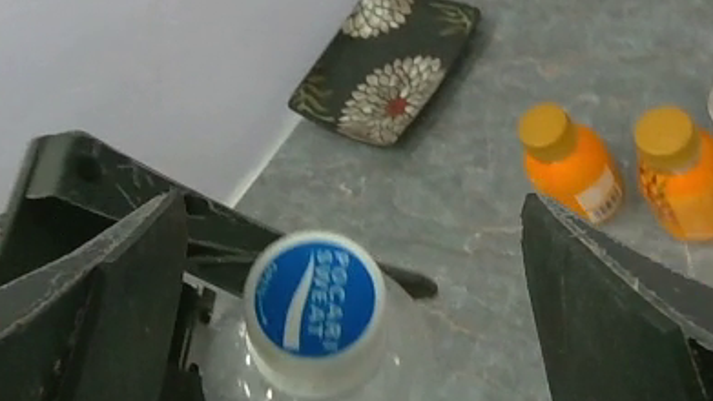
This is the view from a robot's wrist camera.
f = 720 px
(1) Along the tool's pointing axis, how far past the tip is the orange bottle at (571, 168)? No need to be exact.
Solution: That'd be 0.23 m.
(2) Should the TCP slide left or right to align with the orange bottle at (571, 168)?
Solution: That's right.
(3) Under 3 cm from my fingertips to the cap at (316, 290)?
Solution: yes
